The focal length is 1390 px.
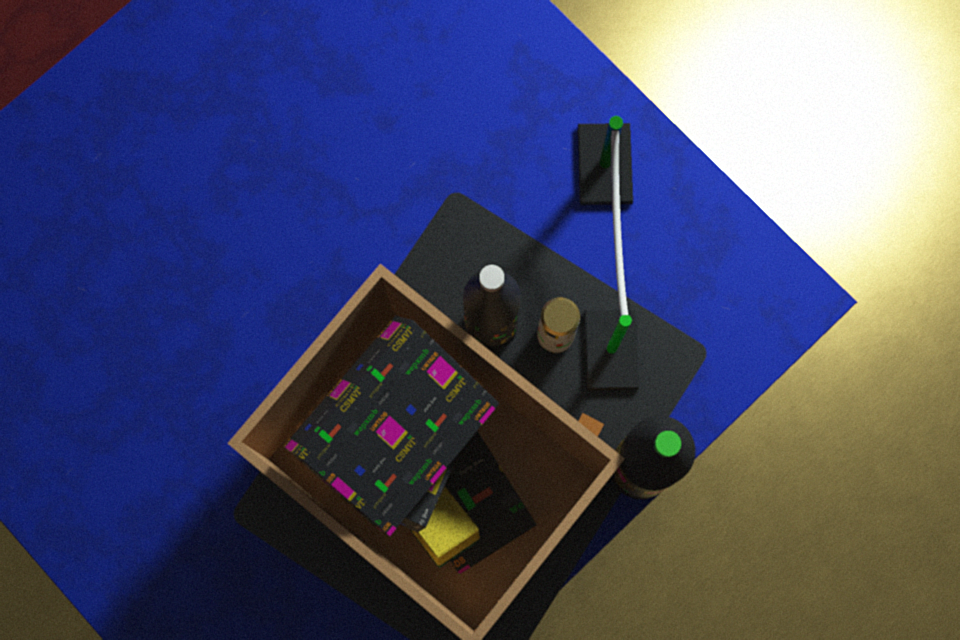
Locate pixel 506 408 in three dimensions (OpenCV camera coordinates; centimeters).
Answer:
(3.8, 12.6, 197.2)

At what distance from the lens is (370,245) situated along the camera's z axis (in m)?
2.025

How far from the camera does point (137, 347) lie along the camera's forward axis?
1997 millimetres

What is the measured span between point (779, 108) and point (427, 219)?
3.819ft

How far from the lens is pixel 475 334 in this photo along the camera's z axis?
1.907 m

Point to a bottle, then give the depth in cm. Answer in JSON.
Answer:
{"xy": [492, 307], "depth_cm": 177.7}

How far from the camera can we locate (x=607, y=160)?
1.994 metres

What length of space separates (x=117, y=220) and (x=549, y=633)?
120.6 centimetres

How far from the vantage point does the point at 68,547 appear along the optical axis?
1.940m

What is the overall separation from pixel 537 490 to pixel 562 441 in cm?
8.9

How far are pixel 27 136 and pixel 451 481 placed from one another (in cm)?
81.7

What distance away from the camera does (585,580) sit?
2.717 m

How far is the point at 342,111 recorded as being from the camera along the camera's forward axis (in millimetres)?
2067

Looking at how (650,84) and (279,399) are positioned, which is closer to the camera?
(279,399)

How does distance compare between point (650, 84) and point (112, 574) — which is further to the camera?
point (650, 84)

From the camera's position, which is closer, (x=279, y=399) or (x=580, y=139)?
(x=279, y=399)

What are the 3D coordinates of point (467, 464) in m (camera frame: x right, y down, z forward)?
(-0.017, 0.201, 1.926)

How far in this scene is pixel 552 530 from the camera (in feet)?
6.357
